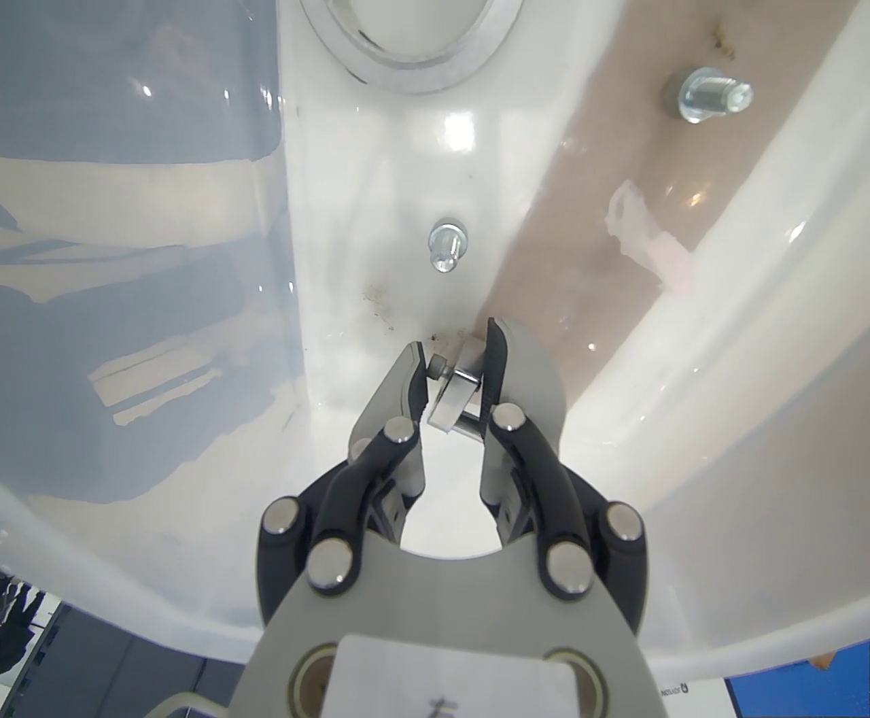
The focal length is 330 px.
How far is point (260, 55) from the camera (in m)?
0.078
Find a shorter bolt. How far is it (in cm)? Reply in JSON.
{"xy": [446, 245], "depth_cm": 11.0}
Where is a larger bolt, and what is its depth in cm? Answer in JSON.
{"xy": [706, 95], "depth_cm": 7.5}
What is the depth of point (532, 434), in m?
0.084
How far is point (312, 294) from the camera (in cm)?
12.4
